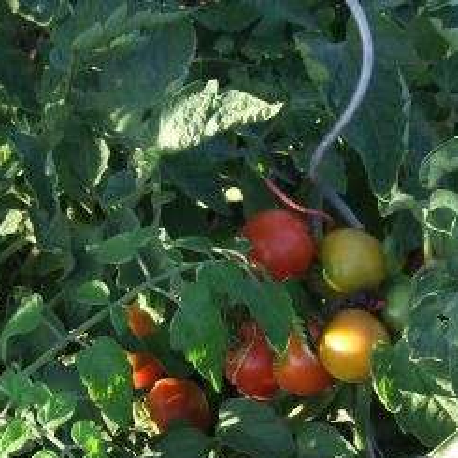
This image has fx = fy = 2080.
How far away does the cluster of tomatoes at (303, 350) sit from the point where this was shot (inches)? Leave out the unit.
59.6
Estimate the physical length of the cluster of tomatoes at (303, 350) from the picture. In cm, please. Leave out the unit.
20.7
